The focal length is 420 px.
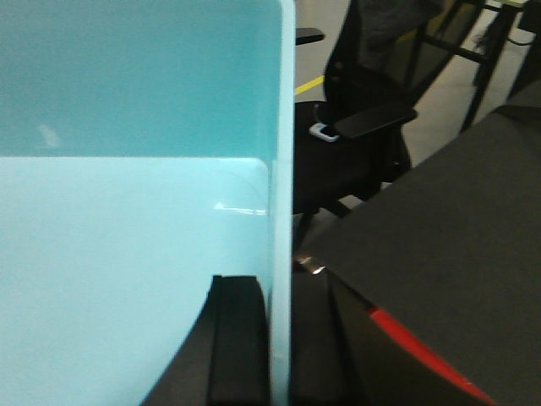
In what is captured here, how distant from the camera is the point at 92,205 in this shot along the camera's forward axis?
0.716ft

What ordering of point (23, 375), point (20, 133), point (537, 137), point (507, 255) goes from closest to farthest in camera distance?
point (23, 375)
point (20, 133)
point (507, 255)
point (537, 137)

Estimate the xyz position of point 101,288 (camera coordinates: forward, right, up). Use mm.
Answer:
(203, -82, -48)

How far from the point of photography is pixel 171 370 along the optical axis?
74 mm

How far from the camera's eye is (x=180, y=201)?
0.222 m

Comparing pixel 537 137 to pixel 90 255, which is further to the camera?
pixel 537 137

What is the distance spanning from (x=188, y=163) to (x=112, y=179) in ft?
0.136

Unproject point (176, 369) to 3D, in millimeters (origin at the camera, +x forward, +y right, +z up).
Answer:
(75, -17, -32)

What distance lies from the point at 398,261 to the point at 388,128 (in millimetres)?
608

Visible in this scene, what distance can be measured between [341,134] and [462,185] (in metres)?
0.387

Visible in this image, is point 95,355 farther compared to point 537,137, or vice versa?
point 537,137

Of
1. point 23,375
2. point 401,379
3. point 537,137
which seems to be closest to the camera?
point 401,379

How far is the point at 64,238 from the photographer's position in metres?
0.210

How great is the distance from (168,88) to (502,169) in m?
0.676

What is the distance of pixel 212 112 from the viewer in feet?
0.736

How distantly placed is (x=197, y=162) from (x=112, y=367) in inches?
4.36

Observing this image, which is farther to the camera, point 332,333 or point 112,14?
point 112,14

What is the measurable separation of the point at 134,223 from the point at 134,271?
2.5 centimetres

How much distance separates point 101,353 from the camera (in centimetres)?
19.0

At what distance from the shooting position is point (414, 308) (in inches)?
20.01

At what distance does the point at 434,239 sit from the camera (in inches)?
23.44

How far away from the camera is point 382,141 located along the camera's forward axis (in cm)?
117.2

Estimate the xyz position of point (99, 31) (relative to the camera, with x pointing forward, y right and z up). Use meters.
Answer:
(0.210, -0.085, 0.079)
